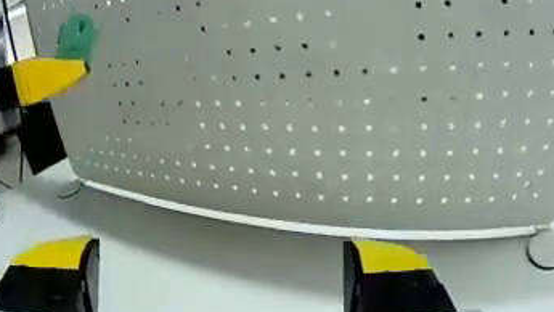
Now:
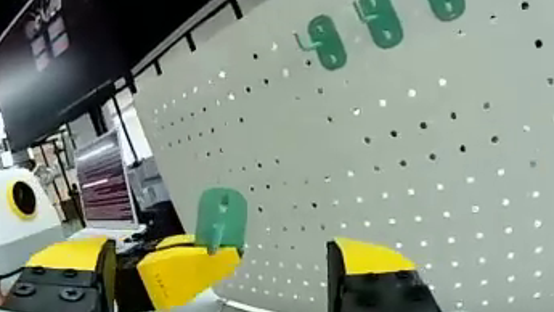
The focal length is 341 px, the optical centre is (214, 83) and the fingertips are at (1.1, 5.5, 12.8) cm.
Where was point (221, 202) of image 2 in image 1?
[78, 28]
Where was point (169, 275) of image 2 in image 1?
[34, 77]
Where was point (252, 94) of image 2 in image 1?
out of view
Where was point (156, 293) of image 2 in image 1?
[22, 88]
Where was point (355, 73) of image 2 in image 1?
out of view
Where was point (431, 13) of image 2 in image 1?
out of view
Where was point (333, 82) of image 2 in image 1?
out of view
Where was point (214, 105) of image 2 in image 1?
out of view
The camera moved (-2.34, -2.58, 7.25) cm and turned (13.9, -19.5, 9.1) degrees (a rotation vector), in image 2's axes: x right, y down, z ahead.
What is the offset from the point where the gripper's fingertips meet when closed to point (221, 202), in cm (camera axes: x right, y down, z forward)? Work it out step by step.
In image 1: (78, 28)
Lens distortion: too large to triangulate
Estimated depth ~ 16.5 cm
Right of the camera ~ 0.3 cm
Down from the camera ~ 6.0 cm
From the fingertips = (right, down, depth) - fingertips = (0.3, 6.0, 16.5) - (1.1, 5.5, 12.8) = (-0.8, 0.5, 3.7) cm
Would the fingertips close on that exact spot? no
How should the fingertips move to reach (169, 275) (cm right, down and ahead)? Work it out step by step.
In image 1: (34, 77)
Lens distortion: too large to triangulate
Estimated depth ~ 14.2 cm
Right of the camera ~ -2.2 cm
Down from the camera ~ 9.1 cm
From the fingertips = (right, down, depth) - fingertips = (-2.2, 9.1, 14.2) - (1.1, 5.5, 12.8) = (-3.3, 3.6, 1.4) cm
Would the fingertips close on that exact spot? no
